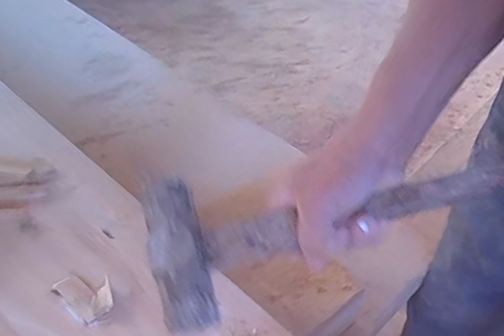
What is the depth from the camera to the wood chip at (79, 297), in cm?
44.9
